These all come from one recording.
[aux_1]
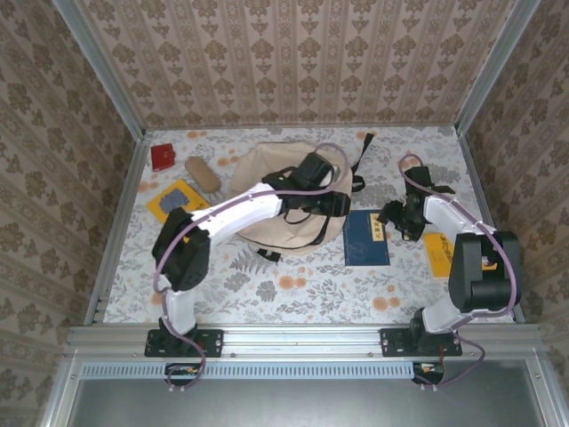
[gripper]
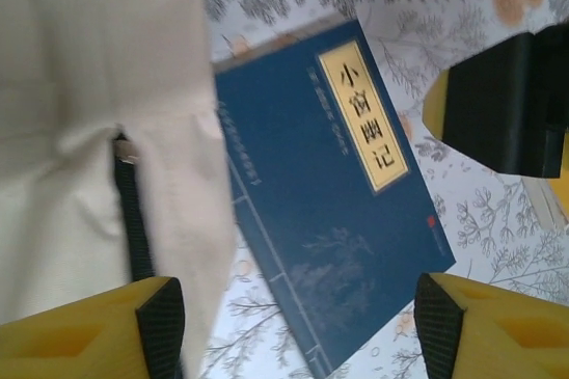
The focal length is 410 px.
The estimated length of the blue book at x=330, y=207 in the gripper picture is 181 millimetres.
